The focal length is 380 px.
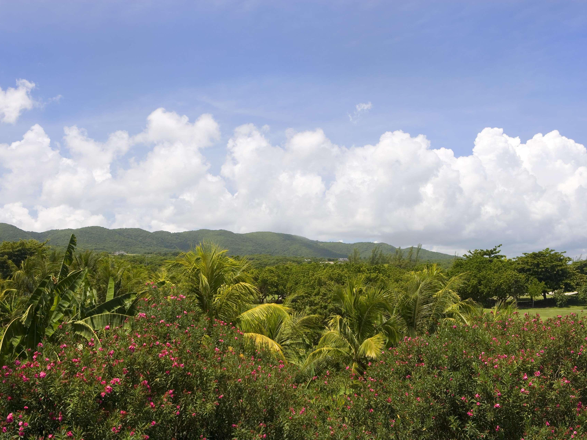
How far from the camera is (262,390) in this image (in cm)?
505

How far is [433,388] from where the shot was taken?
5.71 m

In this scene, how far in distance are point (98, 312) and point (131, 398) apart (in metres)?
4.06

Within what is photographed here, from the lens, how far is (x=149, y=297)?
6503 millimetres

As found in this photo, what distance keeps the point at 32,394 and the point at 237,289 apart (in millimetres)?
6825

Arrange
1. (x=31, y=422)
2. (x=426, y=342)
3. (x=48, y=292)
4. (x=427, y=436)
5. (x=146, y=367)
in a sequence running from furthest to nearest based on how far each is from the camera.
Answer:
1. (x=48, y=292)
2. (x=426, y=342)
3. (x=427, y=436)
4. (x=146, y=367)
5. (x=31, y=422)

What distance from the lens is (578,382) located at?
590 cm

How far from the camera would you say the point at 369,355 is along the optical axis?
10717 mm

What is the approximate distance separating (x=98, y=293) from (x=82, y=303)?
541 inches

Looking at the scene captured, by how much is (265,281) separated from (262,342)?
39.2 m

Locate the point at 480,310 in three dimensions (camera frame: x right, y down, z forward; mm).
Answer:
(6057, 2958, 12382)

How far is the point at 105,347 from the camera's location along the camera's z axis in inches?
169

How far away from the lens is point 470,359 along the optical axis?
6.06 meters

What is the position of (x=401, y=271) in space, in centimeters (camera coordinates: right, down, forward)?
(1200, 583, 4214)

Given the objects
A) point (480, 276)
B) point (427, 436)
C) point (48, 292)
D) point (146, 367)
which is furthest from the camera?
point (480, 276)

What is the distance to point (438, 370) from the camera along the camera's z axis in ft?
20.2

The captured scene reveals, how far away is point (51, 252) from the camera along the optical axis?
38832 mm

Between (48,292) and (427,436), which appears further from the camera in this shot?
(48,292)

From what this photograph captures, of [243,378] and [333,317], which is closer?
[243,378]

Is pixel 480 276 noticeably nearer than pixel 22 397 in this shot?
No

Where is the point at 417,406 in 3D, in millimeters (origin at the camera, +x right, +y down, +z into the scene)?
(1819, 2752, 5577)

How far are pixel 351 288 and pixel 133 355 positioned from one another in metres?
10.3

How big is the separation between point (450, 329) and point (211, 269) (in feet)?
21.3
